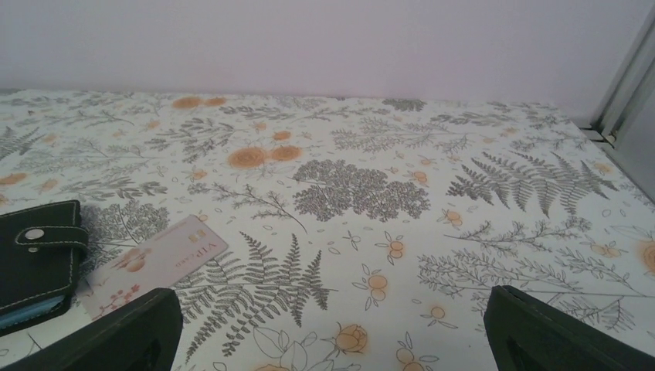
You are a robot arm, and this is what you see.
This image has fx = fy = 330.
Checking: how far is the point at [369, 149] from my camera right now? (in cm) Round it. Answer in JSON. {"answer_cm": 36}
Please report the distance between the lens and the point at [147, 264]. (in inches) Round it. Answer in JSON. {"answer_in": 9}
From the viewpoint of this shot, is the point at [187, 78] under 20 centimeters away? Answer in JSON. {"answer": false}
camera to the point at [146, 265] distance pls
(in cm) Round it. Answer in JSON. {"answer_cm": 24}
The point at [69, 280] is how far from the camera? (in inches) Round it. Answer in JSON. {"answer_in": 8}
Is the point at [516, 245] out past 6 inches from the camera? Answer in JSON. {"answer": true}
